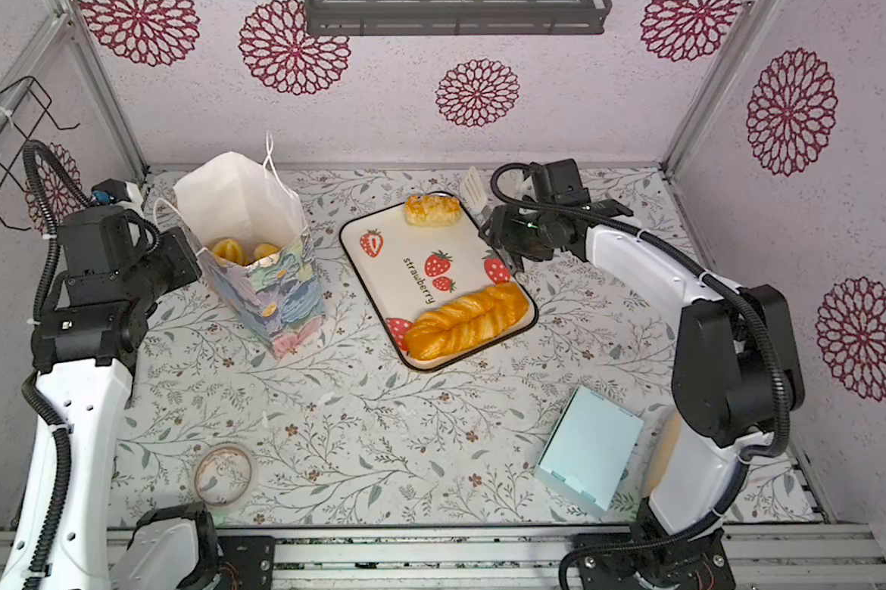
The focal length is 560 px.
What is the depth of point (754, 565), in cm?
77.0
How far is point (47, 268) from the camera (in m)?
0.529
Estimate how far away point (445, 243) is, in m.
1.090
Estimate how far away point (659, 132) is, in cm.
122.0
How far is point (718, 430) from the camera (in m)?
0.505
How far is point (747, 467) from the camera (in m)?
0.551
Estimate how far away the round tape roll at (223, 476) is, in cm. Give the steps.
Opposite edges: (194, 476), (252, 476)
True size ≈ 8.8 cm
Apparent size = 252 - 194 = 58 px
Distance from the camera = focal length * true size / apparent size = 560 * 8.8 / 58 = 85.0 cm
